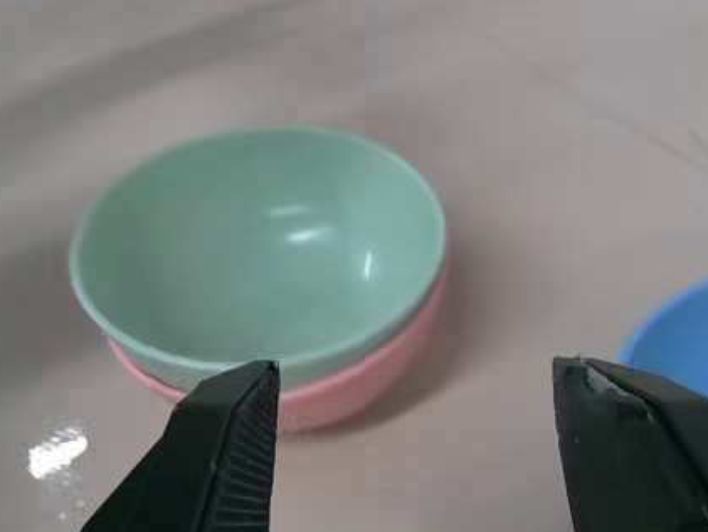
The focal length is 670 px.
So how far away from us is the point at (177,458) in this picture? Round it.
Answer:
Estimated at 7 cm.
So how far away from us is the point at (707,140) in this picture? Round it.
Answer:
Estimated at 35 cm.
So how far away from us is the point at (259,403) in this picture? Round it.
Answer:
Estimated at 9 cm.
